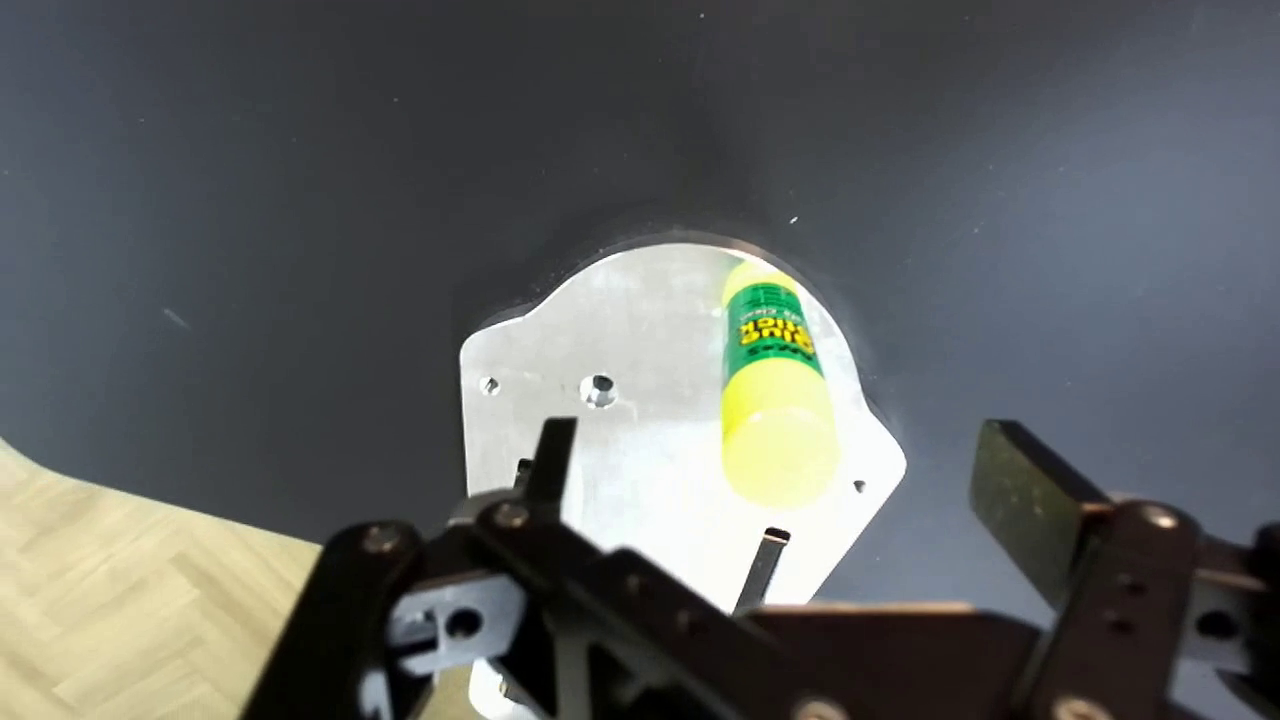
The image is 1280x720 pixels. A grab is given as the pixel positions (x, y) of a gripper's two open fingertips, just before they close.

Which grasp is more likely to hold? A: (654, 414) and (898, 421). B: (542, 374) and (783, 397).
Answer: A

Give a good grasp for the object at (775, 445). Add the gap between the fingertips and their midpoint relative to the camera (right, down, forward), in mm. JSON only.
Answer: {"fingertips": [[688, 413], [865, 392]], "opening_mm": 54, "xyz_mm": [40, 12, 226]}

